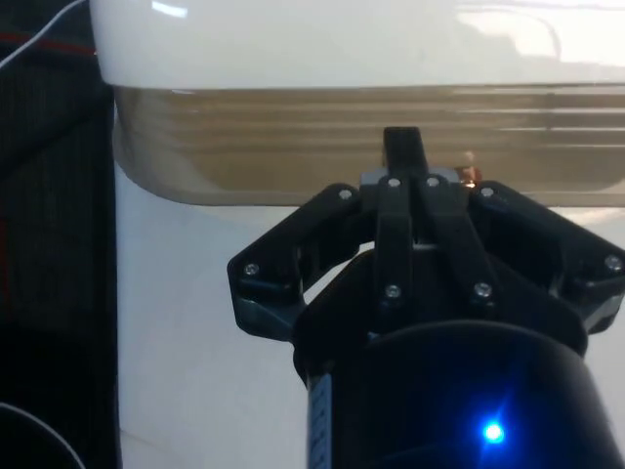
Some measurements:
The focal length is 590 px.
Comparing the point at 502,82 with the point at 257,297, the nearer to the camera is the point at 257,297.
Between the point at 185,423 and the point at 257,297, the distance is 58.3 centimetres.
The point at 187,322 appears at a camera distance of 62.5 centimetres.
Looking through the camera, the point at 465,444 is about 10.2 centimetres away.
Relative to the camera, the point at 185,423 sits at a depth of 69.1 centimetres.
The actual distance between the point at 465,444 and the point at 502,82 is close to 16.8 centimetres.
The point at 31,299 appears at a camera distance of 153.6 centimetres.
